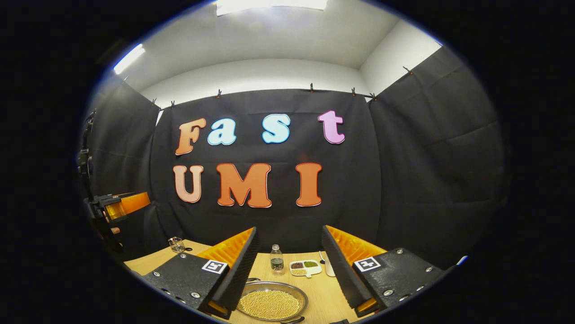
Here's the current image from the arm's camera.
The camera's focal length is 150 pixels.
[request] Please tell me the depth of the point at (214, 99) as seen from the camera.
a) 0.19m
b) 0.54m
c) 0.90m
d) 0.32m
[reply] c
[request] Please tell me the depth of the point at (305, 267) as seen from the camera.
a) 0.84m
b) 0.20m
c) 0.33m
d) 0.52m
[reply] d
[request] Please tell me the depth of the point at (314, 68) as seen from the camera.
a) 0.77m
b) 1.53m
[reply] b
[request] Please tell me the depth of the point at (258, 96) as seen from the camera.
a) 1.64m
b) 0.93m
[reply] b
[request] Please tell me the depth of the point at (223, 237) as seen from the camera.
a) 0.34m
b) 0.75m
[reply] b
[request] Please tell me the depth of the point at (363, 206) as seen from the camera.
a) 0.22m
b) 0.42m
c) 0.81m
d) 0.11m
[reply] c
